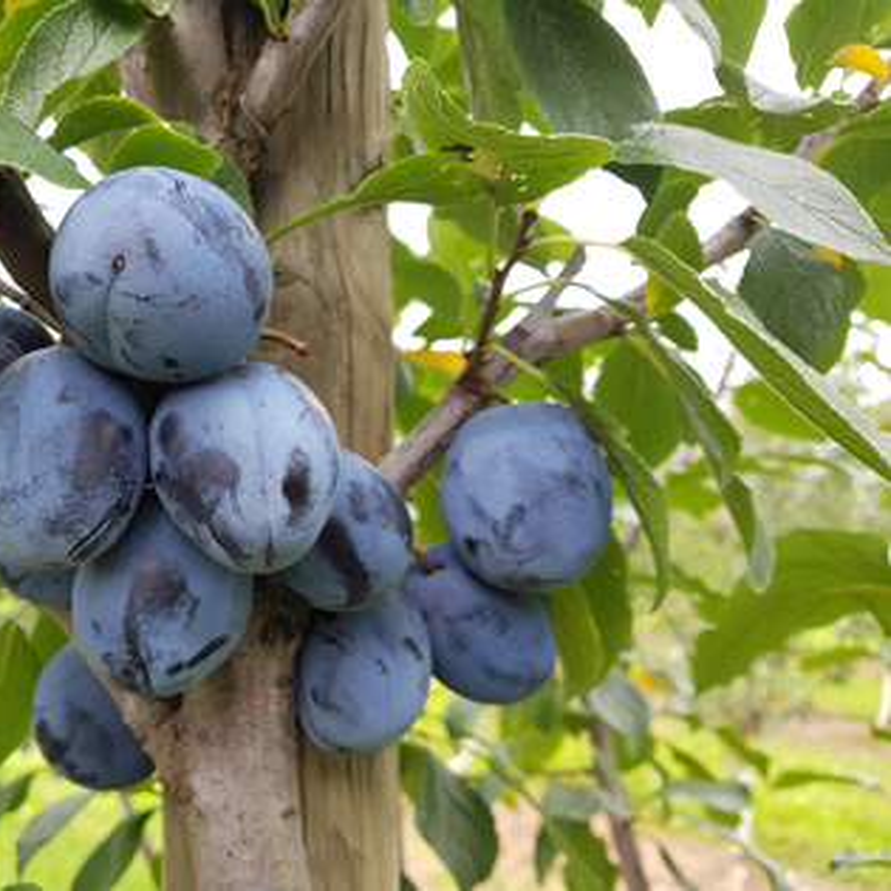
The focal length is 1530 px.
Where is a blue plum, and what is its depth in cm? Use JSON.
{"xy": [159, 275], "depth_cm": 30.6}
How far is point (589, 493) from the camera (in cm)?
41.0
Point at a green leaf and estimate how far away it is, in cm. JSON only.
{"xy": [620, 468], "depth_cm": 41.5}
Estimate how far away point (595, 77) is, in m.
0.376
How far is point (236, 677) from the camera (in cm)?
37.0
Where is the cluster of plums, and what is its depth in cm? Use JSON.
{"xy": [213, 490], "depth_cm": 31.4}
